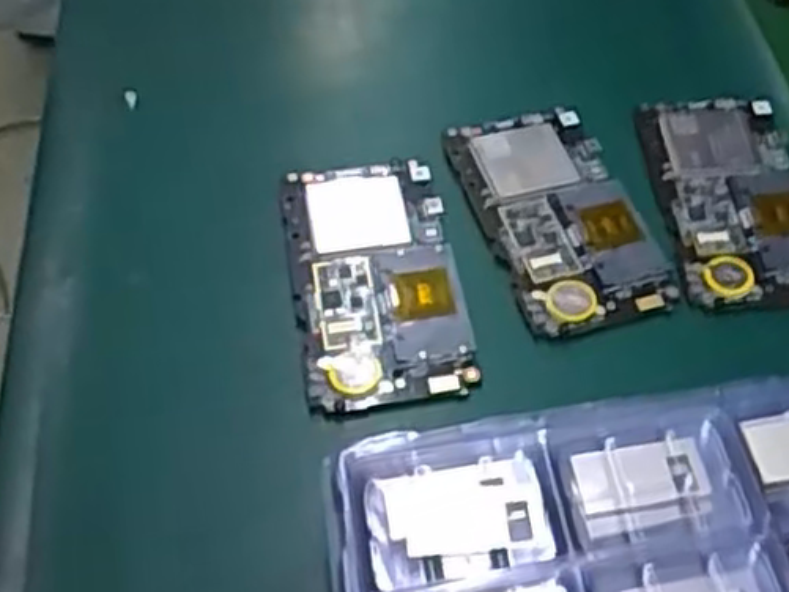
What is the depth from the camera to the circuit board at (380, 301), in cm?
44.6
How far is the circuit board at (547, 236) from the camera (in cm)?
47.4
